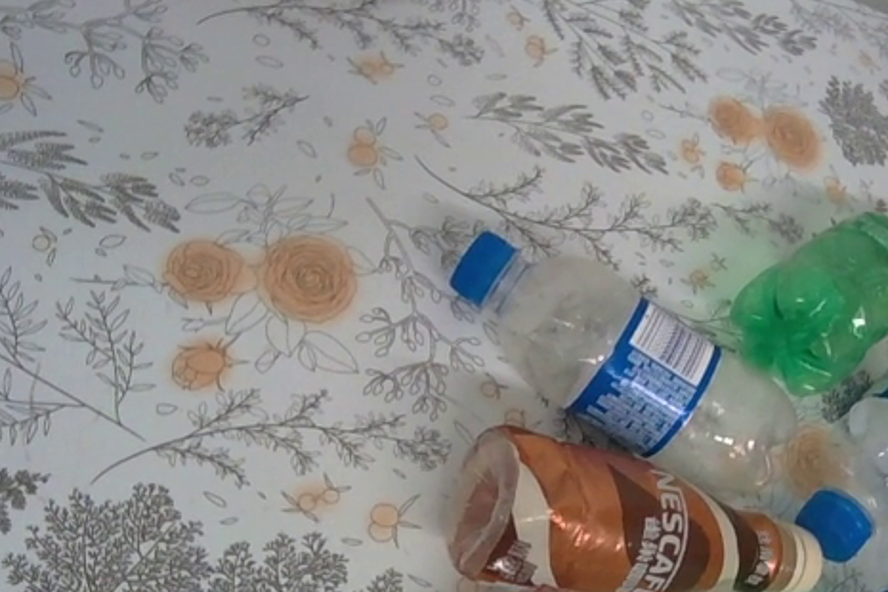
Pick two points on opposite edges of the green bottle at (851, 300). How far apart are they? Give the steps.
Physical size ≈ 5.7 cm
Endpoints: (800, 249), (886, 335)
Size in the image = sqrt((886 - 800)^2 + (335 - 249)^2) = 122 px
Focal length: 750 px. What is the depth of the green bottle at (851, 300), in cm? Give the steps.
Depth = focal length * physical size / size in the image = 750 * 5.7 / 122 = 35.0 cm
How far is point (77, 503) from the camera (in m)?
0.264
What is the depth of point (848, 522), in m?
0.336
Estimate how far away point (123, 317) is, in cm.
28.6
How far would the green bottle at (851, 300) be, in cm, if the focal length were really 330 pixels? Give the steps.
Depth = focal length * physical size / size in the image = 330 * 5.7 / 122 = 15.4 cm
